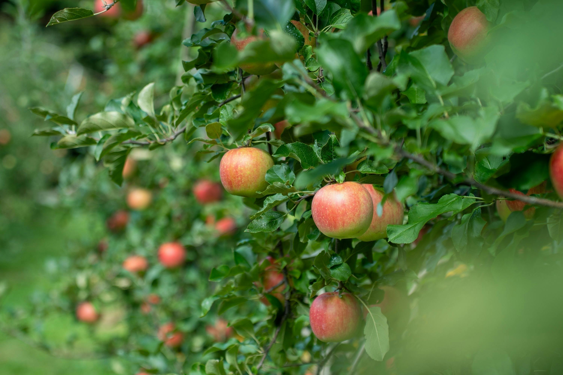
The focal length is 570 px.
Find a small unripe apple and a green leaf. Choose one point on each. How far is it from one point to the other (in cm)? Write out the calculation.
Small unripe apple: at (342, 209), depth ≈ 64.5 cm
Green leaf: at (425, 216), depth ≈ 63.5 cm
Difference across the image ≈ 9.1 cm
Depth difference = 64.5 - 63.5 = 1.0 cm
Total distance = sqrt(difference across the image^2 + depth difference^2) = sqrt(9.1^2 + 1.0^2) = 9.2 cm
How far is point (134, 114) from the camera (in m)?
0.868
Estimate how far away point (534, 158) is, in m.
0.563
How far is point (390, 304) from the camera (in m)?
0.886
